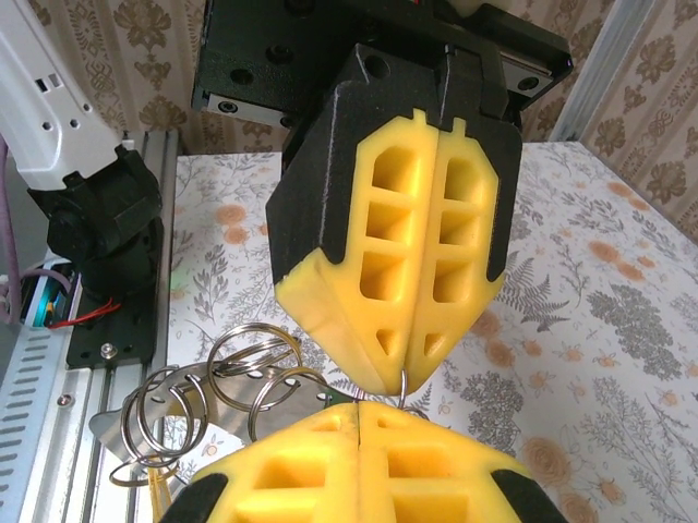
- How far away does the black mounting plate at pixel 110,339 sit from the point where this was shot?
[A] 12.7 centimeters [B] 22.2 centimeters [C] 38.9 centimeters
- [C] 38.9 centimeters
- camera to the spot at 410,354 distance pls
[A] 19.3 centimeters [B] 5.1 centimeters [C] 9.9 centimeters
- [C] 9.9 centimeters
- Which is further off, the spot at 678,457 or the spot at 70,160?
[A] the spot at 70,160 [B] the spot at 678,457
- [B] the spot at 678,457
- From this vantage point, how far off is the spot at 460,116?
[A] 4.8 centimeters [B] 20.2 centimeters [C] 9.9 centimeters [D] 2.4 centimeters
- [C] 9.9 centimeters
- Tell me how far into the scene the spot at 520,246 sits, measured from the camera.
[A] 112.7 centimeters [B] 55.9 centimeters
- [B] 55.9 centimeters
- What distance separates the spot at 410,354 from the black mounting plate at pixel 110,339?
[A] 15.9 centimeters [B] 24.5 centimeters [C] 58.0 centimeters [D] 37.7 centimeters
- [D] 37.7 centimeters
